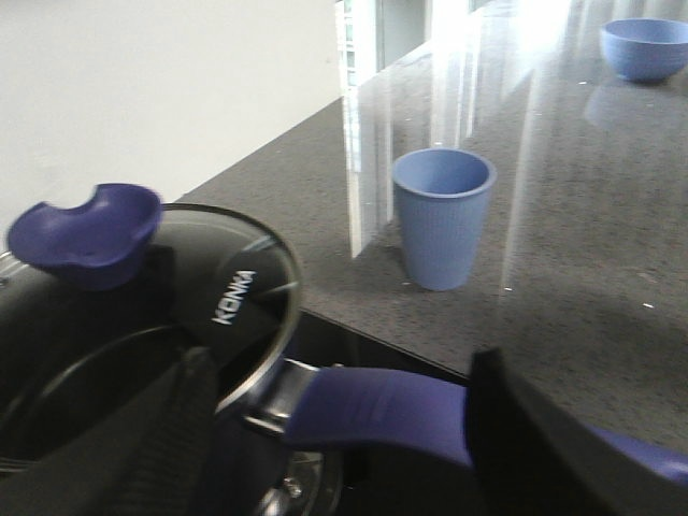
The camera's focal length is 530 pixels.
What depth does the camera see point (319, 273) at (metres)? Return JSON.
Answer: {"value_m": 0.500}
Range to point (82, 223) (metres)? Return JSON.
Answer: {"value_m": 0.232}
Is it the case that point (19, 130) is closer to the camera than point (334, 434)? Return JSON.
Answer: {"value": false}
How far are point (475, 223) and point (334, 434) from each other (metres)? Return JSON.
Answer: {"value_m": 0.265}
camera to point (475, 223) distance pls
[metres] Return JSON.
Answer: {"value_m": 0.424}
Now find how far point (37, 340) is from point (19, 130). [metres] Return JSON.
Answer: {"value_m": 0.285}
